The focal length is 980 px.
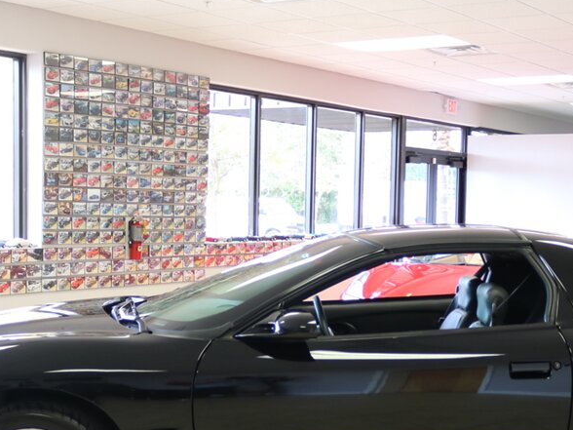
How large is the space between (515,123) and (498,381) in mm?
13478

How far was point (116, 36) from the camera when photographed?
9390 millimetres

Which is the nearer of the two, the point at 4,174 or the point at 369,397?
the point at 369,397

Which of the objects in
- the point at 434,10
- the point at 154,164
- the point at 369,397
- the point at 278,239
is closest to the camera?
the point at 369,397

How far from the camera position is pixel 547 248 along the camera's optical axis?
361 cm

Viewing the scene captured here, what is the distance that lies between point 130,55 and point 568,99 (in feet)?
23.5

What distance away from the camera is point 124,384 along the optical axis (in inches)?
132

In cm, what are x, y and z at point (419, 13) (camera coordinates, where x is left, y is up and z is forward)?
(-110, 165, 817)

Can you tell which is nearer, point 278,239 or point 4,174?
point 4,174

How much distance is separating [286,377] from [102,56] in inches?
256

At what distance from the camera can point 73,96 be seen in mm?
8956

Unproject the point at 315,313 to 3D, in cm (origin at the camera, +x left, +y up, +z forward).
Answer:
(-10, -34, 339)

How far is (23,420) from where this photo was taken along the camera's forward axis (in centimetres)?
334

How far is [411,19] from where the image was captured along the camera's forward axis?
845 centimetres

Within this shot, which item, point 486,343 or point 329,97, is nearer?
point 486,343

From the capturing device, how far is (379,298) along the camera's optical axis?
4564 millimetres

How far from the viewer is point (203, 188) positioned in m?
10.3

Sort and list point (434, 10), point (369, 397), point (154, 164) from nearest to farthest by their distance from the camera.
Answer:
1. point (369, 397)
2. point (434, 10)
3. point (154, 164)

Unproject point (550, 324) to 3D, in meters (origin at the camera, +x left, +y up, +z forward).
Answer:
(-0.95, -0.39, 3.45)

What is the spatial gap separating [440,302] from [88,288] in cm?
529

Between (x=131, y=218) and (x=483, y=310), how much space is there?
6.21 meters

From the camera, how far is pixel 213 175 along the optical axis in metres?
10.9

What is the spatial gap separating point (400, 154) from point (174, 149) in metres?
4.96
